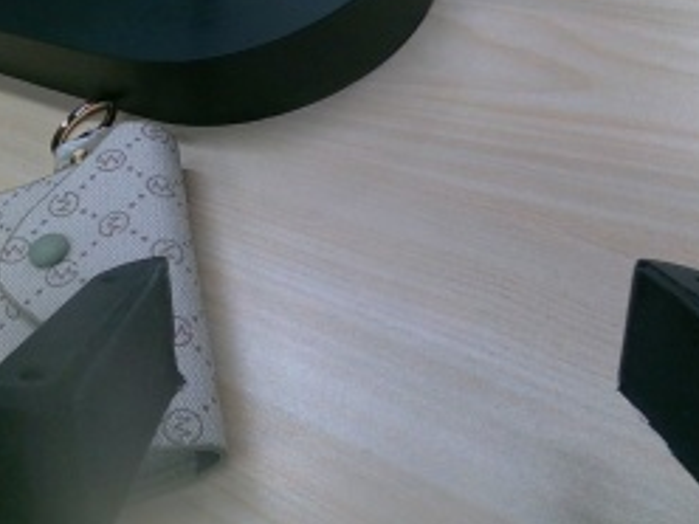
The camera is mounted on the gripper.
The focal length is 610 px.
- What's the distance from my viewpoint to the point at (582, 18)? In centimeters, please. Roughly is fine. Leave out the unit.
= 21
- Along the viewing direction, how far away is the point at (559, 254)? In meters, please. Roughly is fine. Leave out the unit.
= 0.16
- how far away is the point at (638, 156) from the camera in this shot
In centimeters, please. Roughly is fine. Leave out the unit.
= 17
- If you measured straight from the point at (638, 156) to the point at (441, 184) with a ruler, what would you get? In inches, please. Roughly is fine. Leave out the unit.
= 2
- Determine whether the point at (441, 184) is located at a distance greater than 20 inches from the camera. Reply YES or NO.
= NO
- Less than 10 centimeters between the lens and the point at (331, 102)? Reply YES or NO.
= NO
